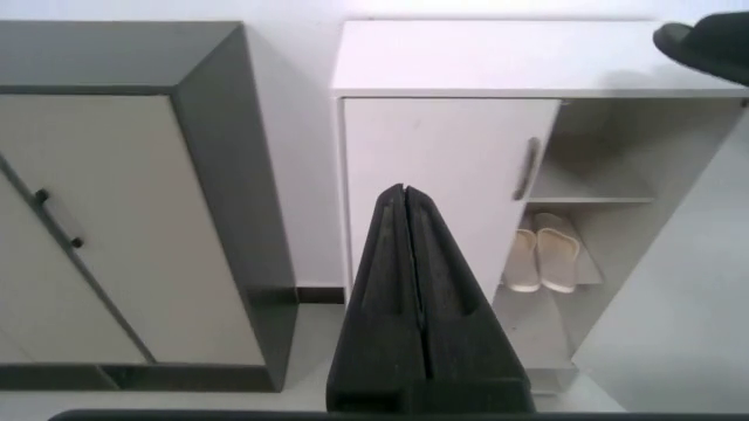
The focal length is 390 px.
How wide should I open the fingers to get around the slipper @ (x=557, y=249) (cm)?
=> about 8.1 cm
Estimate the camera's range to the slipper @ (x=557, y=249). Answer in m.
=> about 0.768 m
